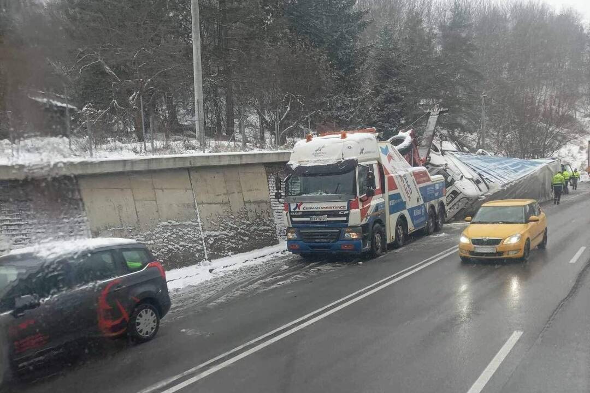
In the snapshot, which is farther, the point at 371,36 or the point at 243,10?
the point at 371,36

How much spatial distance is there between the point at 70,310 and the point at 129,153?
781cm

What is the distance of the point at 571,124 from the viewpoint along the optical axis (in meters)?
55.8

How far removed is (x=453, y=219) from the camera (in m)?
21.8

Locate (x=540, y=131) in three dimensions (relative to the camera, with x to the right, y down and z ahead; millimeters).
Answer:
(24898, -6564, 49281)

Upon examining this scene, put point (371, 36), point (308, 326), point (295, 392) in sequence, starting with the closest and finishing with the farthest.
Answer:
point (295, 392) → point (308, 326) → point (371, 36)

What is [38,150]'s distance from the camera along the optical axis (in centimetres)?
764

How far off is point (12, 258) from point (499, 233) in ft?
32.6

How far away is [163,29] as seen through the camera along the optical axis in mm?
21203

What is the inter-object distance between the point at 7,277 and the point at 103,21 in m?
10.2

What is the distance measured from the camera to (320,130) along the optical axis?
27.9 meters

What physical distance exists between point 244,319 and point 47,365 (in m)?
3.06

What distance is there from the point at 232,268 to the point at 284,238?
4.19 m

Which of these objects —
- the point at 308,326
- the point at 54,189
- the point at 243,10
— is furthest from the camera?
the point at 243,10

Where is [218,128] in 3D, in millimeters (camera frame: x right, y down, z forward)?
(-3472, -3076, 21984)

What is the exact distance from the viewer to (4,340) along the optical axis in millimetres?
5582

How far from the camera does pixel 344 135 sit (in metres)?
13.6

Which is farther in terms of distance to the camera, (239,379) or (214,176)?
(214,176)

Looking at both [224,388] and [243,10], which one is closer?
[224,388]

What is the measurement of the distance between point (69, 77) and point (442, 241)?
40.8 feet

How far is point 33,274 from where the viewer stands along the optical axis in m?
6.19

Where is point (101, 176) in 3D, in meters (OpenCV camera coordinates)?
(-4.70, -0.50, 11.80)

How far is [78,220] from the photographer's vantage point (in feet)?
36.0
